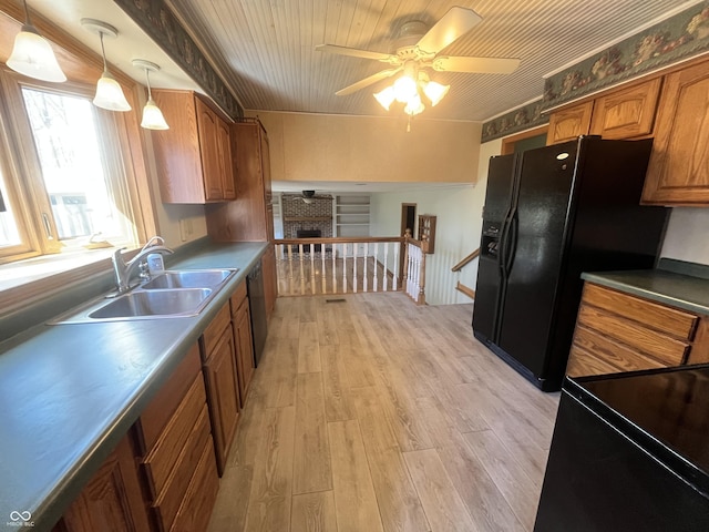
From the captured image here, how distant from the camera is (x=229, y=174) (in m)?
2.67

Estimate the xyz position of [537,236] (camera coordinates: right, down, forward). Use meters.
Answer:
(1.30, -0.21, 2.00)

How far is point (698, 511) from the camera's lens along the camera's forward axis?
63 centimetres

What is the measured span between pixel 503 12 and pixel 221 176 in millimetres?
2273

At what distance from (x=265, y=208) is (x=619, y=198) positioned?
9.53 ft

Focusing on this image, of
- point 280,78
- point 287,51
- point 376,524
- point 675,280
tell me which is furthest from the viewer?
point 280,78

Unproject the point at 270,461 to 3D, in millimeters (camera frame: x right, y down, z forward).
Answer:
(-450, 1053, 1521)

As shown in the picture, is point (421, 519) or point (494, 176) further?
point (494, 176)

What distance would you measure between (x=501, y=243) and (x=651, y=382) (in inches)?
59.2

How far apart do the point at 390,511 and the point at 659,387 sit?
116 centimetres

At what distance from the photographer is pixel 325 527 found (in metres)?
1.22

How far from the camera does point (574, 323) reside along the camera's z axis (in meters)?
1.97

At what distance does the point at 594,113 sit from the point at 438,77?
1.23 m

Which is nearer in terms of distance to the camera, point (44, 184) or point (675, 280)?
point (44, 184)

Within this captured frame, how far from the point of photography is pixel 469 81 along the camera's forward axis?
8.39 ft

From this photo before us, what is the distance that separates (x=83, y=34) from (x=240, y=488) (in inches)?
90.2

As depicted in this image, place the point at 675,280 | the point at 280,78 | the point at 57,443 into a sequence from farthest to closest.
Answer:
the point at 280,78, the point at 675,280, the point at 57,443

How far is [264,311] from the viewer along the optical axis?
2.58 metres

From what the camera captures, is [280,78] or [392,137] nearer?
[280,78]

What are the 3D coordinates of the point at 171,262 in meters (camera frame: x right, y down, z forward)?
(-1.39, -0.03, 2.14)

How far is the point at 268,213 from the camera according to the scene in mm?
3184

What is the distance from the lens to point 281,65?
229cm

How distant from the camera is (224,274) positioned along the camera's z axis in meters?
1.87
